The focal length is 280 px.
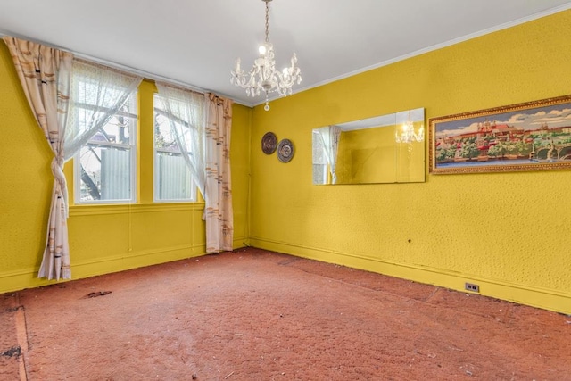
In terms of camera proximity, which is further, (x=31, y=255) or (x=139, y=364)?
(x=31, y=255)

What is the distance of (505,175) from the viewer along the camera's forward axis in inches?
106

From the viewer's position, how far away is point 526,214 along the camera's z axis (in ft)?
8.50

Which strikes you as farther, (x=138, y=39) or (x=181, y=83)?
(x=181, y=83)

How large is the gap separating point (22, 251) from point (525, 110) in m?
5.19

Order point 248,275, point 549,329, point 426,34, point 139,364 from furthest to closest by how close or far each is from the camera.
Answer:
point 248,275 → point 426,34 → point 549,329 → point 139,364

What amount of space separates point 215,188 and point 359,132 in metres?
2.37

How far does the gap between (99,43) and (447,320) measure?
171 inches

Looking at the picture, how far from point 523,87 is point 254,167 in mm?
3811

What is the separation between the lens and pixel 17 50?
2.88 m

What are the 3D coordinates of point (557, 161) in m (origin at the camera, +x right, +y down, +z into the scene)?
(2.36, -0.25, 2.43)

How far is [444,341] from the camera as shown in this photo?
6.54ft

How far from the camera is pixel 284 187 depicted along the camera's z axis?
4.68m

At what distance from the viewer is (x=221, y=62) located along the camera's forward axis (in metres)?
3.47

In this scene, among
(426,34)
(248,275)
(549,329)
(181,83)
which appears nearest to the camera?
(549,329)

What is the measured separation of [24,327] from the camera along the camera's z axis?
2.16 m

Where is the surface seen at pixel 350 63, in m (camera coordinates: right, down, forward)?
(0.82, -1.60, 3.53)

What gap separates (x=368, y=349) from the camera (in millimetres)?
1893

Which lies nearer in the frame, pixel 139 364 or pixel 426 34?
pixel 139 364

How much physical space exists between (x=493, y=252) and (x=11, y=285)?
4908 millimetres

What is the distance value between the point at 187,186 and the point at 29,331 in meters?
2.61

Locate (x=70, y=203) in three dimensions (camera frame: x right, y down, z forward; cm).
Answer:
(-252, 16, 328)

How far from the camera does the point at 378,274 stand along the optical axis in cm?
353
